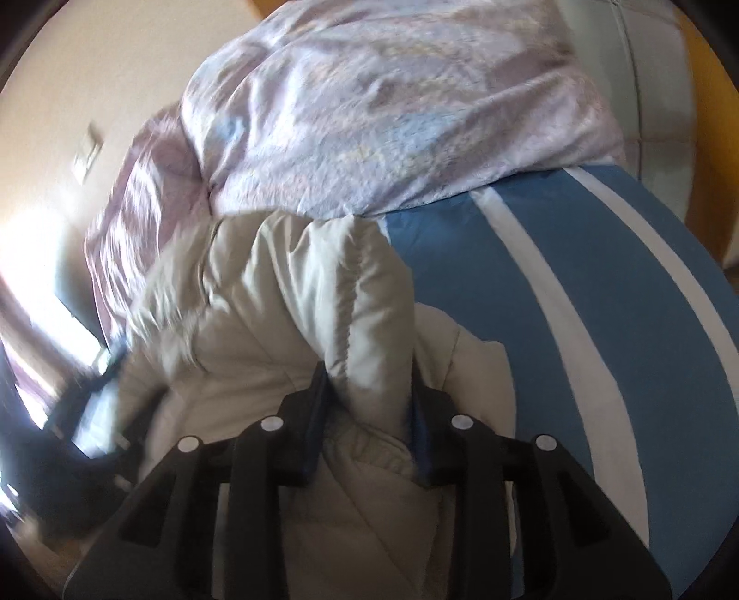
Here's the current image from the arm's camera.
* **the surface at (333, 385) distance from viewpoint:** 9.8cm
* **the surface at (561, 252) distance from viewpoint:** 19.0cm
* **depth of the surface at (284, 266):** 12.4cm
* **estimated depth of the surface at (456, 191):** 29.6cm
